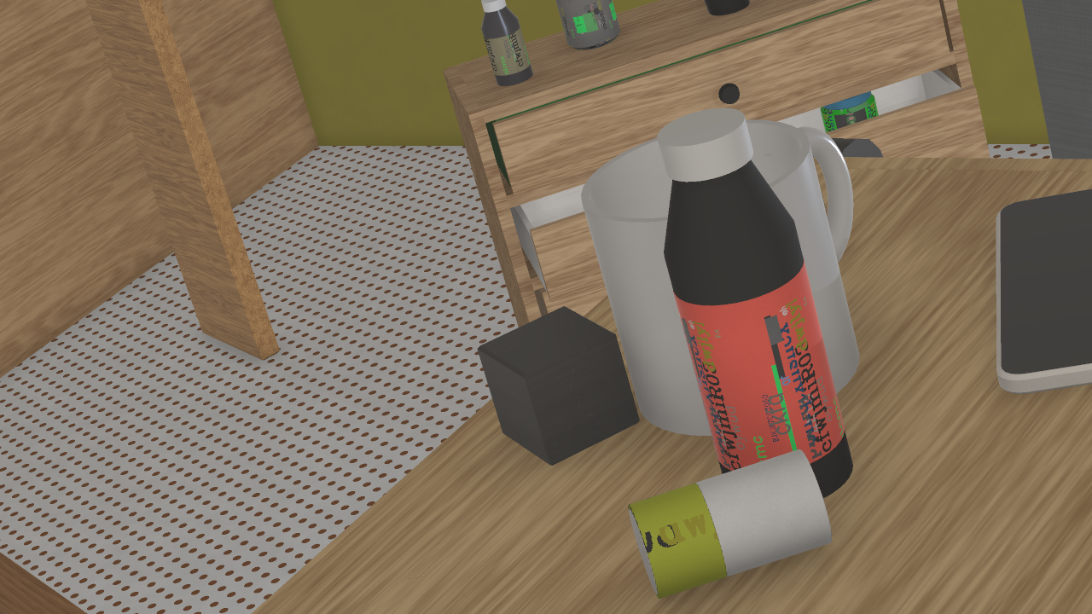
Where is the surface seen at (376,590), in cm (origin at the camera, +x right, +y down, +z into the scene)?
(-6.0, 10.1, 91.5)

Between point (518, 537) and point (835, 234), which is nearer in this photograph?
point (518, 537)

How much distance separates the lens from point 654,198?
99.6cm

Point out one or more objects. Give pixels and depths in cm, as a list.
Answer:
- battery (730, 523): 84.3 cm
- bottle (747, 304): 85.8 cm

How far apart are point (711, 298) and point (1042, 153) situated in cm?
352.5

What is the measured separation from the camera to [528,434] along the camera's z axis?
38.24 inches

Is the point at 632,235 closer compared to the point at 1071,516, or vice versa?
the point at 1071,516

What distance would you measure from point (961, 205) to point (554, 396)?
0.735 feet

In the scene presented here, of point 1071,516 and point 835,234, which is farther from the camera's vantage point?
point 835,234

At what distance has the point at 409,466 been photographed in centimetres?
386.0

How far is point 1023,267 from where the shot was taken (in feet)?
3.261

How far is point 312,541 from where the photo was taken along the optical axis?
12.230 ft

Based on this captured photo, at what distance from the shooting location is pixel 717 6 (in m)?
3.384

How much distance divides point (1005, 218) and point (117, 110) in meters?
3.907

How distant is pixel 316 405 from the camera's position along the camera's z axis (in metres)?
4.143

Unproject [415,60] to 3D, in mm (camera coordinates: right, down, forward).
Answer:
(-253, -481, 5008)

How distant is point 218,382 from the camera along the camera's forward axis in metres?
4.326

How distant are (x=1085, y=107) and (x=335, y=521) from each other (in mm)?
1251
